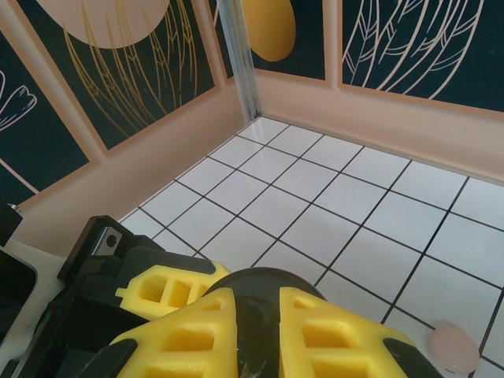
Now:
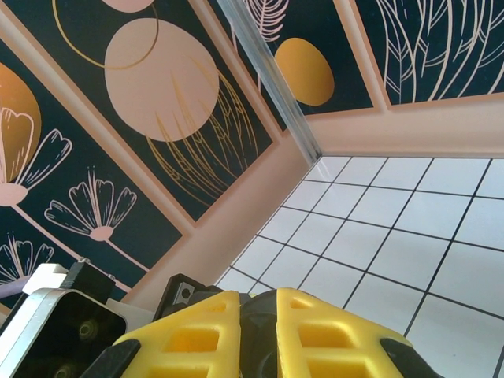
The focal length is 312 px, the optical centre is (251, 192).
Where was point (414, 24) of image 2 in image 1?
[390, 4]
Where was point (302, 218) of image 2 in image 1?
[227, 174]
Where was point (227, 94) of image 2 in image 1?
[177, 13]
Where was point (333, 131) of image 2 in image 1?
[279, 94]
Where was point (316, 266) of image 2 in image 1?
[230, 224]
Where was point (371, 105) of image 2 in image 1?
[323, 78]
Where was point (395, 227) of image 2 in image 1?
[315, 202]
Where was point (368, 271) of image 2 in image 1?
[280, 239]
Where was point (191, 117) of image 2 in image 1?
[128, 26]
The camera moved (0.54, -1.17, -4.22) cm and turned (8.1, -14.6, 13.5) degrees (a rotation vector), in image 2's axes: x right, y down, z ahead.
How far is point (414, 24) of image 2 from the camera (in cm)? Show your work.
Same point in image 1: (390, 4)
Lens distortion: small
Without the rotation = (390, 4) rotated by (-8.1, 14.6, -13.5) degrees = (433, 2)
Disparity in y = 2 - 24 = -22 px
Pixels from centre = 2 - 192 = -190 px
Depth = (focal length * move down - pixels from centre * move ahead) / disparity = (312 * (-1.17) - (-190) * (-4.22)) / (-22) = (-365.04 - 801.8) / (-22) = -1166.84 / (-22) = 53.0 cm
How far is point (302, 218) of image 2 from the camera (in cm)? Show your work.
Same point in image 1: (227, 174)
Lens distortion: small
Without the rotation = (227, 174) rotated by (-8.1, 14.6, -13.5) degrees = (308, 215)
Disparity in x = 308 - 302 = 6 px, too small to triangulate
Estimated depth ~ 72.2 cm
